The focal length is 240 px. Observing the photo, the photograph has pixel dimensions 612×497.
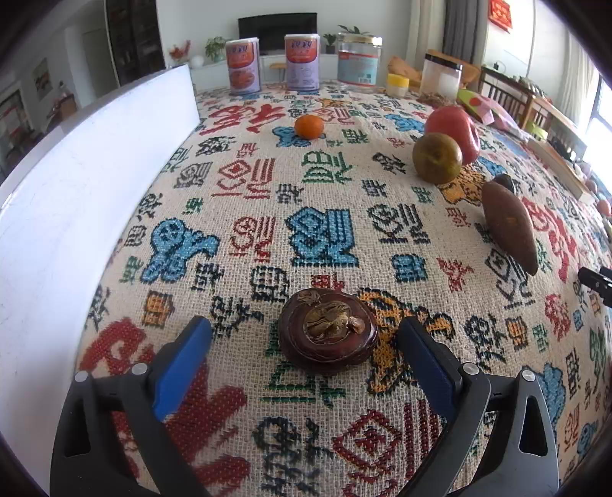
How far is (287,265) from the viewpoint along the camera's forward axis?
13.6cm

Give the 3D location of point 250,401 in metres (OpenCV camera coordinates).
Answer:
(-0.024, 0.068, 0.091)

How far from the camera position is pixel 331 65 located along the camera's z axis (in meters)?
1.938

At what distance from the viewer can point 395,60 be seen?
1.367m

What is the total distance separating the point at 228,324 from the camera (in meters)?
0.115

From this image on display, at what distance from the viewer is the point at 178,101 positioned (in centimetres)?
21.4

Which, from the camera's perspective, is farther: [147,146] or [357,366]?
[147,146]

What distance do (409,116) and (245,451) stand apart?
426 millimetres

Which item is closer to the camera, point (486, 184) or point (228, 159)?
point (486, 184)

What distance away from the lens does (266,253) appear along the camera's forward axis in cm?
14.2

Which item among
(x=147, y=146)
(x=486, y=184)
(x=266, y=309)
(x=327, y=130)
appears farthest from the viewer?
(x=327, y=130)

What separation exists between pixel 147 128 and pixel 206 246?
149 mm

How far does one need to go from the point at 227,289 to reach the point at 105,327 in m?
0.092

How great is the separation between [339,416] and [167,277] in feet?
0.410

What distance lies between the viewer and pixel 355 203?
168mm

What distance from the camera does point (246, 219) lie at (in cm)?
16.0

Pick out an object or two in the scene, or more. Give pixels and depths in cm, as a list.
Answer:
- orange tangerine (309, 126): 21.8 cm
- woven cloth (325, 237): 14.9 cm
- dark mangosteen (328, 330): 9.0 cm

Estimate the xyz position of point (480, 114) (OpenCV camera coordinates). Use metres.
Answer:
(0.369, -0.288, 0.322)
